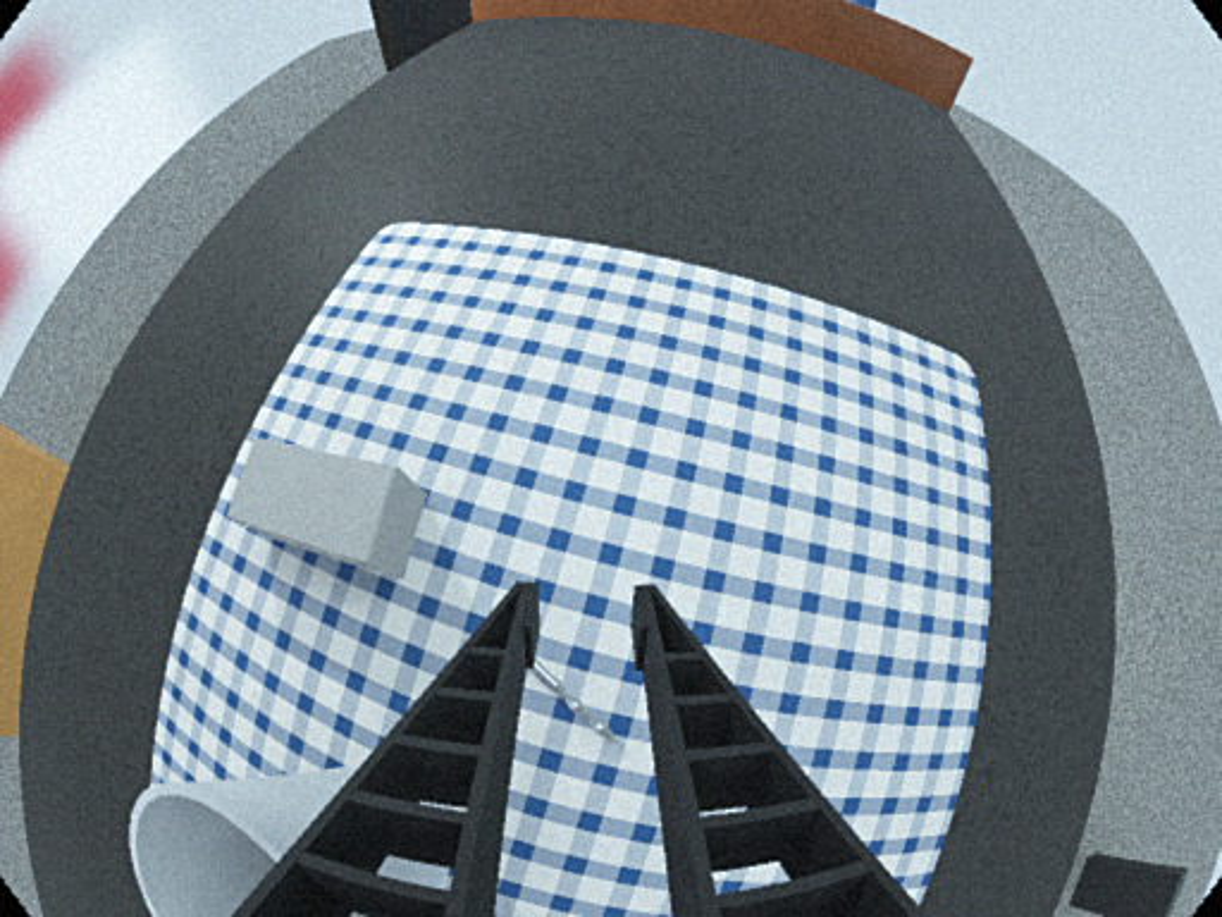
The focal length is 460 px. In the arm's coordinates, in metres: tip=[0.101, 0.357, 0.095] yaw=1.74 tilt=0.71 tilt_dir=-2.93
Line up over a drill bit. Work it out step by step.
Drill bit: at (571, 700)
Spot straight below the gripper: (592, 619)
Error right in the picture: about -0.008 m
Error up in the picture: about -0.033 m
Picture right, in the arm's axes = (cos(yaw), sin(yaw)) = (cos(1.74), sin(1.74)) = (-0.168, 0.986)
Picture up, in the arm's axes = (-sin(yaw), cos(yaw)) = (-0.986, -0.168)
Move = error right * picture right + error up * picture up = -0.008 * (-0.168, 0.986) + (-0.033) * (-0.986, -0.168) = (0.034, -0.002) m
New position = tip + move = (0.101, 0.357) + (0.034, -0.002) = (0.135, 0.355) m
Length of the move = sqrt(0.034^2 + (-0.002)^2) = 0.034 m
Lined up to begin with (within 0.02 m)? 0.034 >= 0.02, so no
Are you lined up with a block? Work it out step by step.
Block: at (330, 505)
Spot straight below the gripper: (592, 619)
Error right in the picture: about -0.103 m
Error up in the picture: about 0.035 m
Picture right, in the arm's axes = (cos(yaw), sin(yaw)) = (cos(1.74), sin(1.74)) = (-0.168, 0.986)
Picture up, in the arm's axes = (-sin(yaw), cos(yaw)) = (-0.986, -0.168)
Move = error right * picture right + error up * picture up = -0.103 * (-0.168, 0.986) + 0.035 * (-0.986, -0.168) = (-0.017, -0.107) m
New position = tip + move = (0.101, 0.357) + (-0.017, -0.107) = (0.084, 0.250) m
Length of the move = sqrt((-0.017)^2 + (-0.107)^2) = 0.108 m
Lined up (within 0.02 m)? 0.108 >= 0.02, so no
